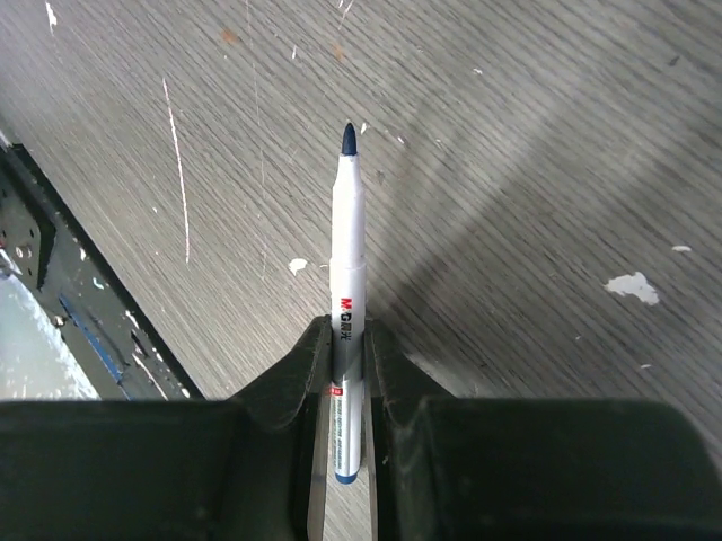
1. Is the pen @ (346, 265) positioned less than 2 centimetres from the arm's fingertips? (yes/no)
No
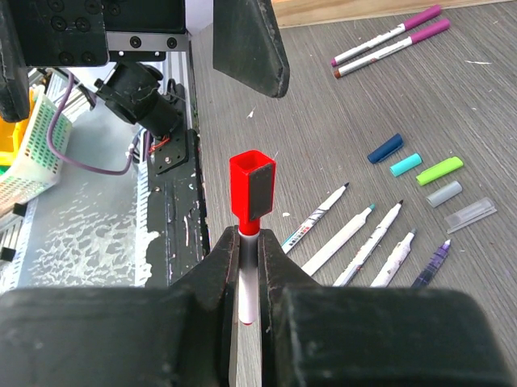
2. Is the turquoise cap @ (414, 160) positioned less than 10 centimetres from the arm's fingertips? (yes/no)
No
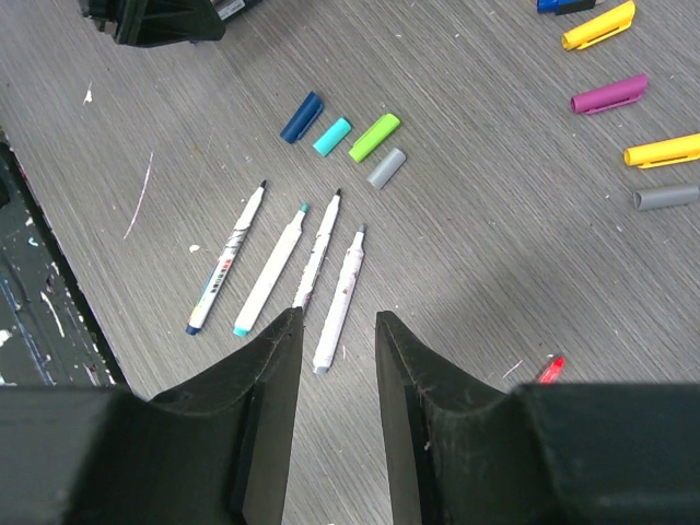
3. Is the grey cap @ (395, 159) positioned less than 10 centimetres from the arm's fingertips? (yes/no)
No
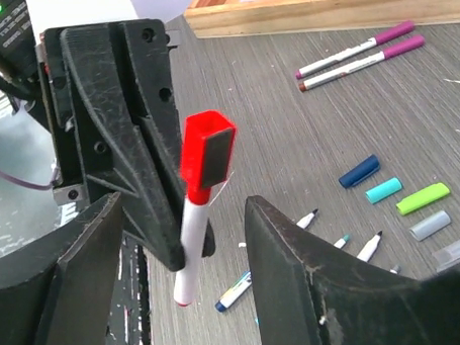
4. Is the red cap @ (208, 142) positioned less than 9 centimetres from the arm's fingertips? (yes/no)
Yes
